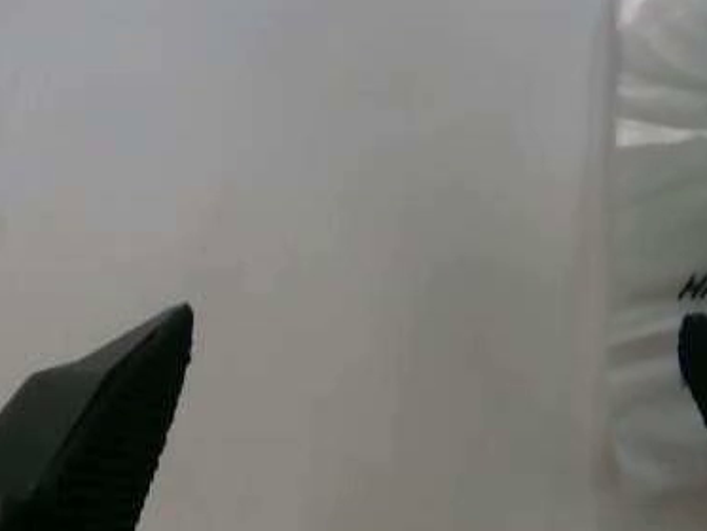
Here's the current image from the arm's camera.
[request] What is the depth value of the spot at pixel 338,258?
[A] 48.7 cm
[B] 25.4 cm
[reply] [A]
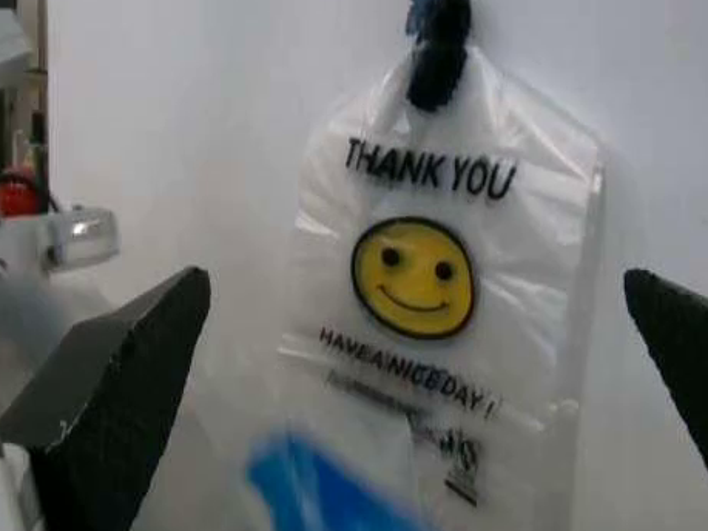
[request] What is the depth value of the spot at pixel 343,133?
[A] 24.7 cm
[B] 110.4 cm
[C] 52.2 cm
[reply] [C]
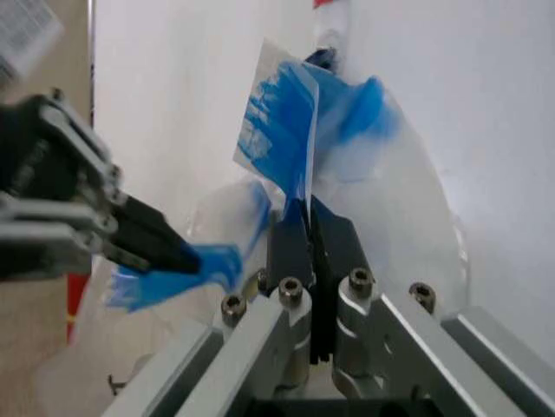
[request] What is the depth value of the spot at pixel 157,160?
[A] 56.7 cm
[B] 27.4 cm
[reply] [A]
